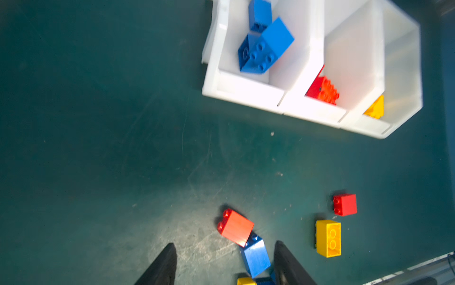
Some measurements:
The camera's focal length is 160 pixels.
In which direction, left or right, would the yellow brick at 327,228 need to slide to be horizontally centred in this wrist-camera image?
left
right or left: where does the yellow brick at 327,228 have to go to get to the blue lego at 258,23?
left
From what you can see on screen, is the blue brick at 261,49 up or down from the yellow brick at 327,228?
up
